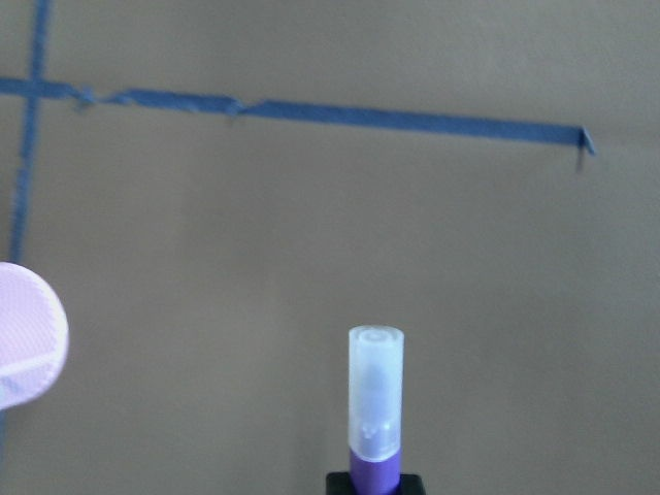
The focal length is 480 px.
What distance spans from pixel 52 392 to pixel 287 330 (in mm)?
146

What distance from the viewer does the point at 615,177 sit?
24.0 centimetres

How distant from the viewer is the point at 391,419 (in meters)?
0.130

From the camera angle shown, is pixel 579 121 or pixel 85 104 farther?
pixel 85 104

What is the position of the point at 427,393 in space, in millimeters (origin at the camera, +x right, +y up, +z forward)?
(50, -77, 249)

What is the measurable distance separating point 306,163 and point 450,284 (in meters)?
0.100

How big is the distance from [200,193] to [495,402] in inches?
7.63

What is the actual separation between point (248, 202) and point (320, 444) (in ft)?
0.450

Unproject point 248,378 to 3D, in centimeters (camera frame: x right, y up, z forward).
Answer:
(-4.6, -7.3, 26.2)

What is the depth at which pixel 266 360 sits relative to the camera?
0.856ft

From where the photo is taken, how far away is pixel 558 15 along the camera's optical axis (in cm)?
24.5

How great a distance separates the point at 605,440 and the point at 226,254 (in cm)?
21.9

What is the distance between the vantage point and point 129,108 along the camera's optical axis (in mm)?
275

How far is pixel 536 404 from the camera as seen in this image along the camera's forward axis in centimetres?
24.2

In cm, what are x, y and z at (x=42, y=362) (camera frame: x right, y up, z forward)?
(-16.1, -6.5, 26.5)

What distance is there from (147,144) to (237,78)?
0.210 ft

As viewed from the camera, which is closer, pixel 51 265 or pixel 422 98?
pixel 422 98

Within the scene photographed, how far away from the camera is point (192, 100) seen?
0.270 meters

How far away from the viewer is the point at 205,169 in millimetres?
268

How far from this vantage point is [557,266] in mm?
243
